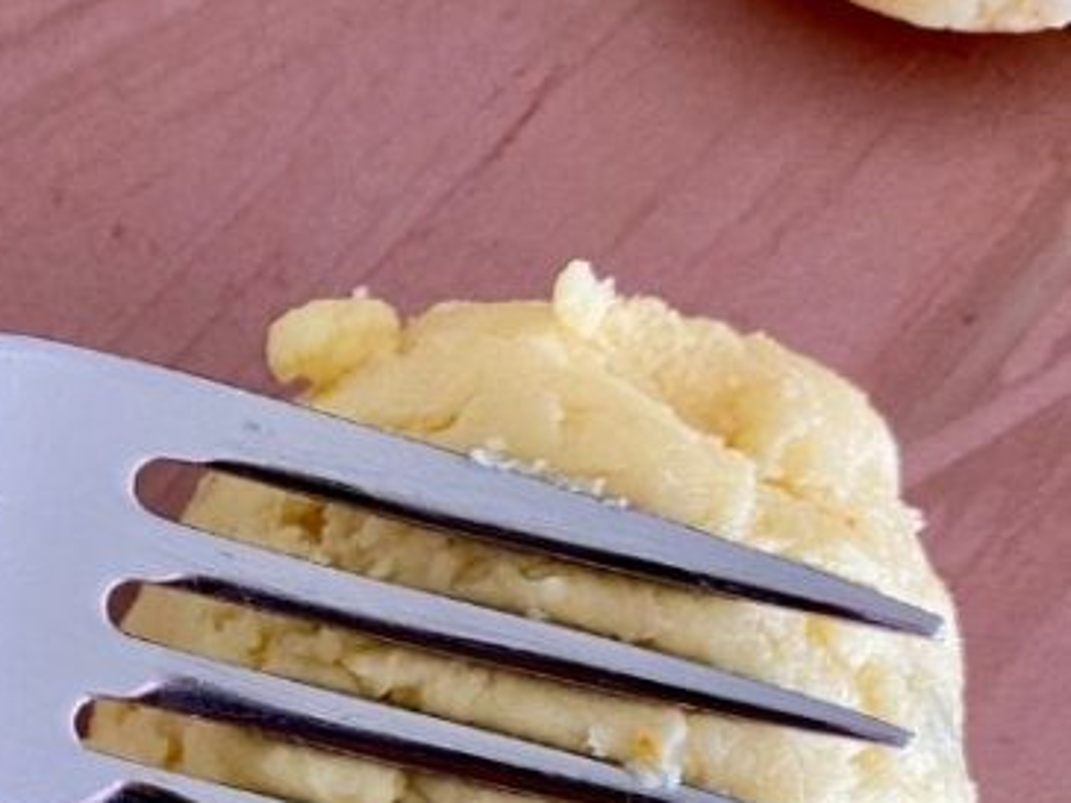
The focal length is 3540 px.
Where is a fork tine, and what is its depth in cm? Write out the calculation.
Position in the image: (478, 630)
Edges: (148, 545), (907, 739)
Apparent span = sqrt((907 - 148)^2 + (739 - 545)^2) = 783 px
Real span ≈ 4.3 cm
Depth = focal length * real span / apparent span = 3540 * 4.3 / 783 = 19.4 cm
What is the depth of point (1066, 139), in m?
0.220
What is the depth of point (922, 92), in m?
0.220
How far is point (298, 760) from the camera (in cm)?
20.0
